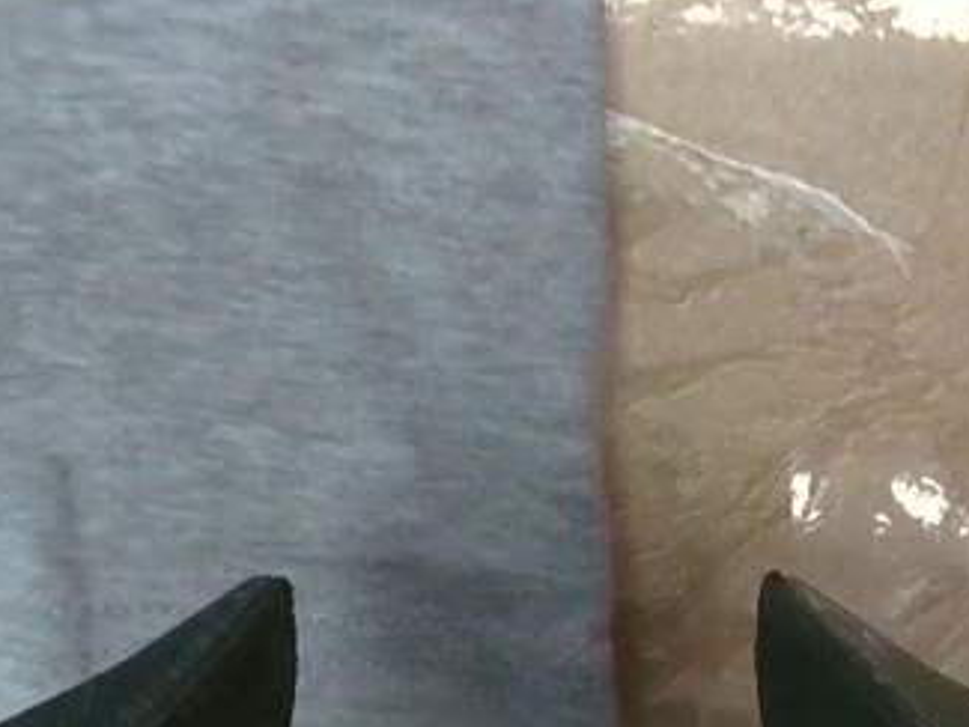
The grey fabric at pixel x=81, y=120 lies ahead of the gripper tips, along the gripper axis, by 5.3 centimeters.
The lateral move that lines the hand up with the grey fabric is 5.9 centimeters to the left.
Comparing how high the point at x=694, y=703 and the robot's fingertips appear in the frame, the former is lower.
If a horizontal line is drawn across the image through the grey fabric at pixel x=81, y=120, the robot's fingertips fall below it.
